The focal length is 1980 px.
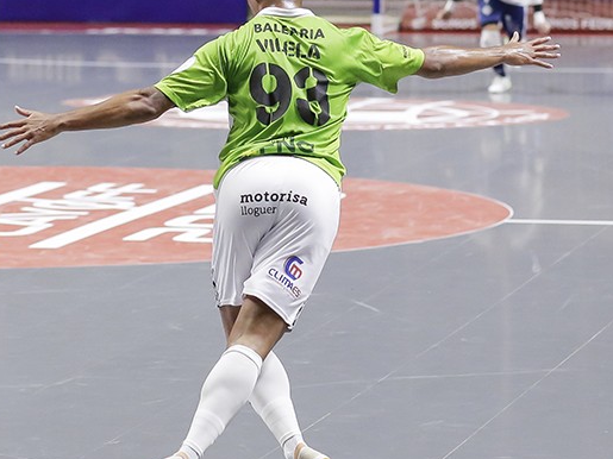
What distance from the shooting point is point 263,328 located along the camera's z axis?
6165mm

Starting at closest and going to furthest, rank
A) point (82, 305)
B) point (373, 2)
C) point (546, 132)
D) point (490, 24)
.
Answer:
point (82, 305)
point (546, 132)
point (490, 24)
point (373, 2)

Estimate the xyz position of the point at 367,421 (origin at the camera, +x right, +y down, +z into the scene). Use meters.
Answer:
(0.23, 0.72, 7.48)

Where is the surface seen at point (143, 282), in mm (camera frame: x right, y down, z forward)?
(-858, 279, 10431)

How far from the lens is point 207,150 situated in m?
16.2

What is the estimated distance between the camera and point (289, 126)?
627 centimetres

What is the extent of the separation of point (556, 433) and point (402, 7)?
75.4ft

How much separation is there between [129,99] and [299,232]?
26.4 inches

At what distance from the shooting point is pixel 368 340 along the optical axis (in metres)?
8.97

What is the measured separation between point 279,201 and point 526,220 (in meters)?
6.48

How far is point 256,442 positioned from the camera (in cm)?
719

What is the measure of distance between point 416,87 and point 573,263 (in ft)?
37.8

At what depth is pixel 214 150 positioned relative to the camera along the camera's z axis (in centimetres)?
1627

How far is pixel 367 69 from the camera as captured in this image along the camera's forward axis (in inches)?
251

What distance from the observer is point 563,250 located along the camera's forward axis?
11.4 meters

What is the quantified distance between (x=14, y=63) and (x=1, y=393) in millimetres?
16845

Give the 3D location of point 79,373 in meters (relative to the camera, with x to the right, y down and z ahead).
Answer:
(-0.95, 0.60, 8.29)

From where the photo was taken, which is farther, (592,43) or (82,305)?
(592,43)

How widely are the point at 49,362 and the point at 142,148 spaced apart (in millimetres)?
7891

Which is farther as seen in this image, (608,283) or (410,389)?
(608,283)

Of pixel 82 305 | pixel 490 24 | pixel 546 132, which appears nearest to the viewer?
pixel 82 305

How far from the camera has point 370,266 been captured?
1088 cm

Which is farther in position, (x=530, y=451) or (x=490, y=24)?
(x=490, y=24)
